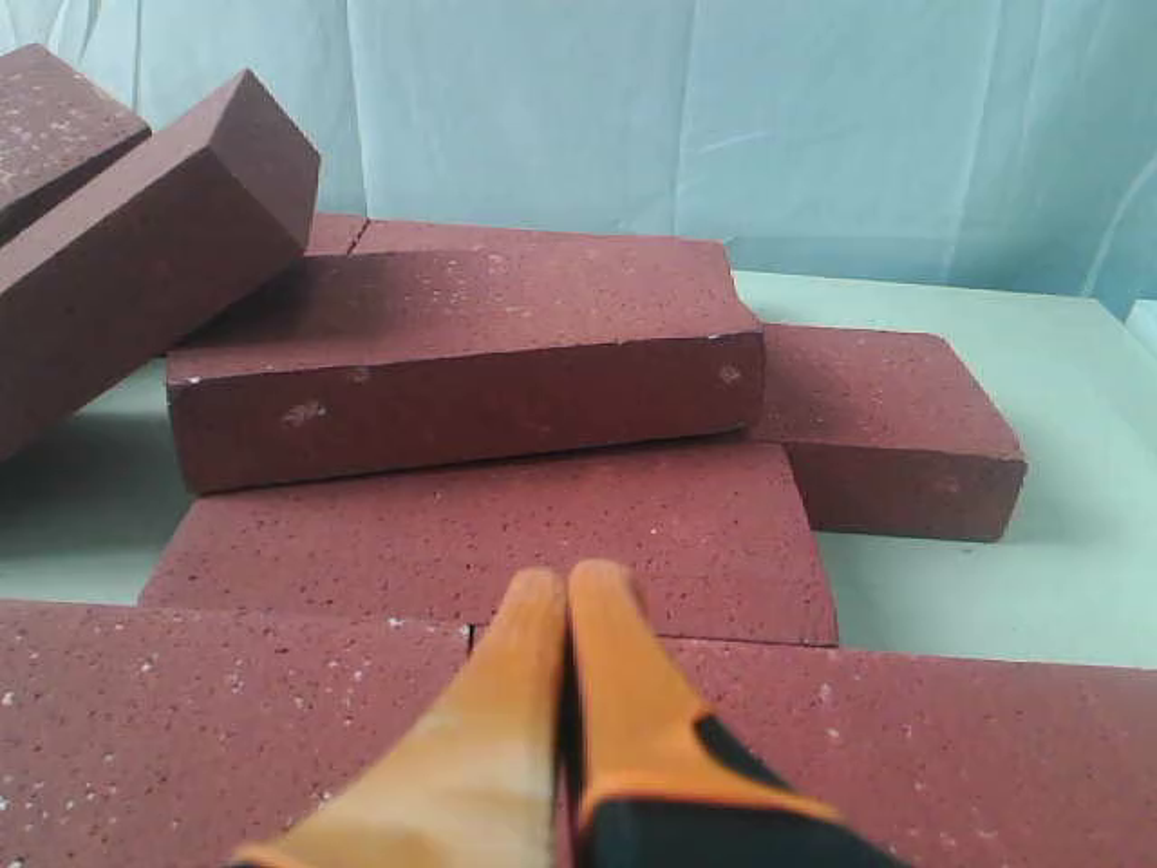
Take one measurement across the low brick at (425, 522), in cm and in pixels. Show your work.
True span ≈ 23.3 cm
Edges: (192, 509), (815, 545)
Apparent span = √((815 − 192)² + (545 − 509)²) = 624 px
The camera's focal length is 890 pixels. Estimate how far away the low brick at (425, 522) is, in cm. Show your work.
Depth = focal length × true span / apparent span = 890 × 23.3 / 624 = 33.2 cm
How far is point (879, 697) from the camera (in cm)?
25.9
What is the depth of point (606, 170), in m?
0.68
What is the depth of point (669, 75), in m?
0.64
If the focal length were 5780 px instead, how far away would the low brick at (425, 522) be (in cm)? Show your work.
Depth = focal length × true span / apparent span = 5780 × 23.3 / 624 = 215.8 cm
